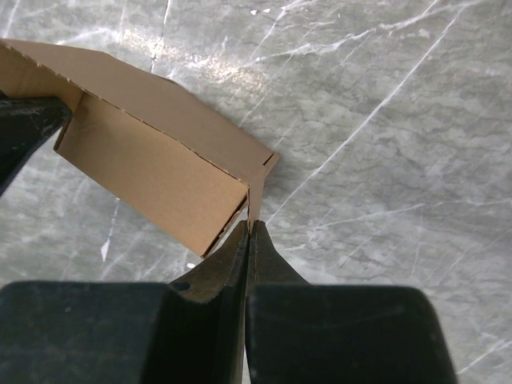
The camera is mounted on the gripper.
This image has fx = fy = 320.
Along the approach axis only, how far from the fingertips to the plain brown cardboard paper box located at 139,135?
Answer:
1.9 in from the fingertips.
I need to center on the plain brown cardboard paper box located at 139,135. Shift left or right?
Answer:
Confirmed: left.
